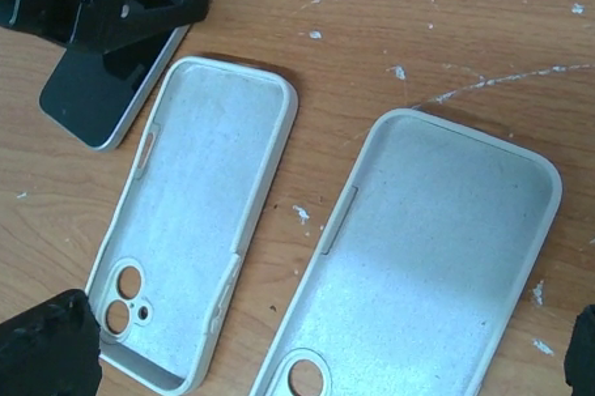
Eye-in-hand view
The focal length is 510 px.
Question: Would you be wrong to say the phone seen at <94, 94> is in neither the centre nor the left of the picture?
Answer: yes

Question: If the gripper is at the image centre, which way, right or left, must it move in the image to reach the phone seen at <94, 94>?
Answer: left

